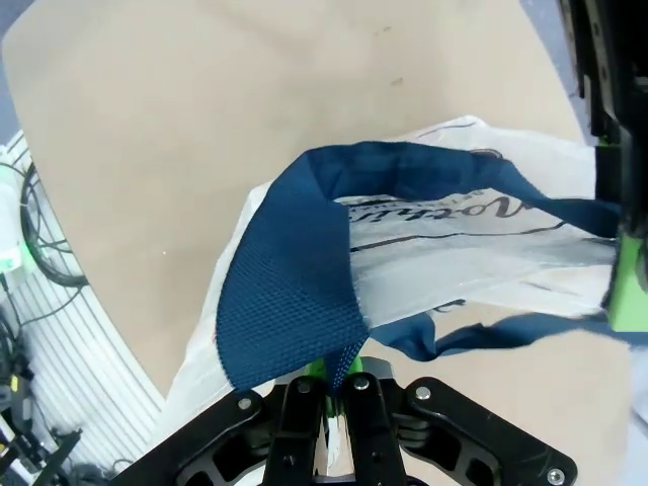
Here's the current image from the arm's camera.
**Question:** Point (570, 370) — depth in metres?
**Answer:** 0.429m

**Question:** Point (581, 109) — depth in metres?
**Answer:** 0.357m

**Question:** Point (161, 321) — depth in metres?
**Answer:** 0.378m

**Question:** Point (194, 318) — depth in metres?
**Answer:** 0.375m

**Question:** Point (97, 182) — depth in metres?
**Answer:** 0.340m

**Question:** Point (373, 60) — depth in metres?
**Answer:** 0.335m

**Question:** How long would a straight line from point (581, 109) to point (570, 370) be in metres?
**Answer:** 0.365m

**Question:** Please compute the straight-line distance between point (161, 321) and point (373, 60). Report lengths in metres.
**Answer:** 0.364m

